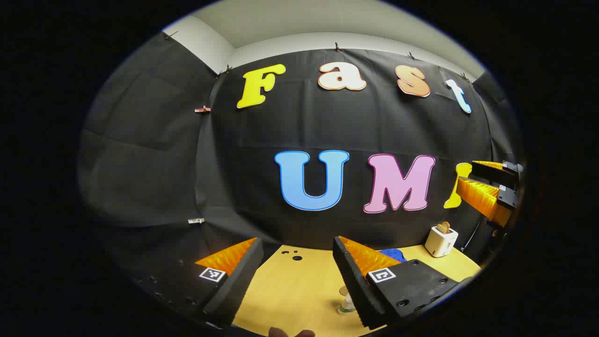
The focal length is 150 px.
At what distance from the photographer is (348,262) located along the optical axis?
9.3cm

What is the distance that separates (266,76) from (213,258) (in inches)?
36.68

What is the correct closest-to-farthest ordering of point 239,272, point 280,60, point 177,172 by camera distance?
point 239,272 < point 177,172 < point 280,60

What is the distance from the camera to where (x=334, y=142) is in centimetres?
63.0

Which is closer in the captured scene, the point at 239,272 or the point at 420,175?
the point at 239,272

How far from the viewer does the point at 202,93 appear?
66.2 cm

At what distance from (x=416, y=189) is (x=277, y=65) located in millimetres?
1062

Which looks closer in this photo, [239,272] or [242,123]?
[239,272]

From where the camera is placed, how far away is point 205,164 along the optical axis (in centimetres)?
70.0

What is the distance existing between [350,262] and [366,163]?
0.585 metres

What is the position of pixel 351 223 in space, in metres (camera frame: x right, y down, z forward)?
(0.236, 0.280, 0.665)

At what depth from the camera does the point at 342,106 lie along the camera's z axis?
61.2cm

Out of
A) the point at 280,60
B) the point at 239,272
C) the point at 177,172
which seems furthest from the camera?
the point at 280,60

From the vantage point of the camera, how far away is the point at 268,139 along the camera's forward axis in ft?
2.242

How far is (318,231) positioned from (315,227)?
33 mm

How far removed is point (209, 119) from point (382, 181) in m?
0.996

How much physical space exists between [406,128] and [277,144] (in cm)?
62.0

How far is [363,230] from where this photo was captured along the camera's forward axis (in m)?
0.667

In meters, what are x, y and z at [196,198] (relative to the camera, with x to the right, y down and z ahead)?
(-0.556, 0.158, 0.641)

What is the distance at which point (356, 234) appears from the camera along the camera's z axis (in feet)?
2.240

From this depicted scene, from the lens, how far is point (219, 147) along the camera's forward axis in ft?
2.408

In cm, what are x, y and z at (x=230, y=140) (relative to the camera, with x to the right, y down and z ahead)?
(-37.9, -18.5, 72.0)

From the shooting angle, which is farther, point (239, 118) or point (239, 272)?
point (239, 118)
